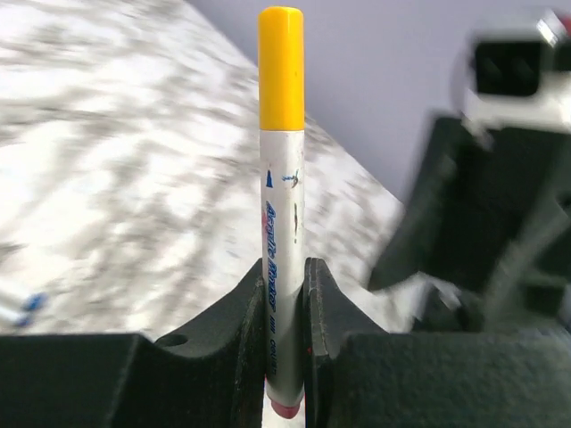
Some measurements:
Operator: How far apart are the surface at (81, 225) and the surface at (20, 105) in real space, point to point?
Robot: 159 mm
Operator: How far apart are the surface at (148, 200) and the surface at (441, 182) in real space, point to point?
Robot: 328 mm
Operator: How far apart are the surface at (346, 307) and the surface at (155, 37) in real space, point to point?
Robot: 667 mm
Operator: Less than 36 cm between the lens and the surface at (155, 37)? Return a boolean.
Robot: false
